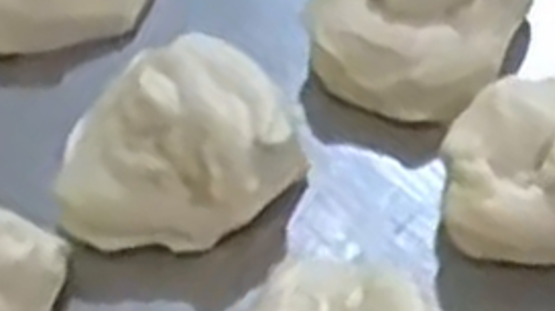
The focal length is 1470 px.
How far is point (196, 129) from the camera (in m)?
0.623
